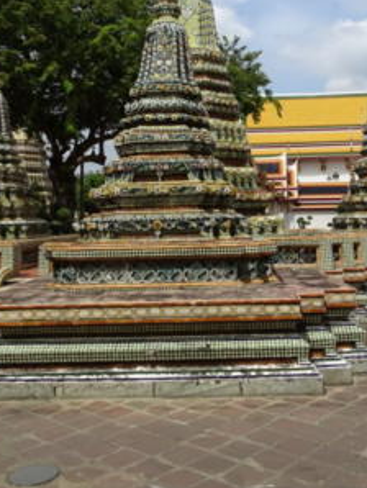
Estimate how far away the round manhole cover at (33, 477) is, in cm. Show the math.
Endpoints: (7, 478), (59, 473)
True size ≈ 40.0 cm
Apparent size = √((59 - 7)² + (478 - 473)²) = 52 px
Focal length ≈ 610 px
Depth = focal length × true size / apparent size = 610 × 40.0 / 52 = 469.2 cm
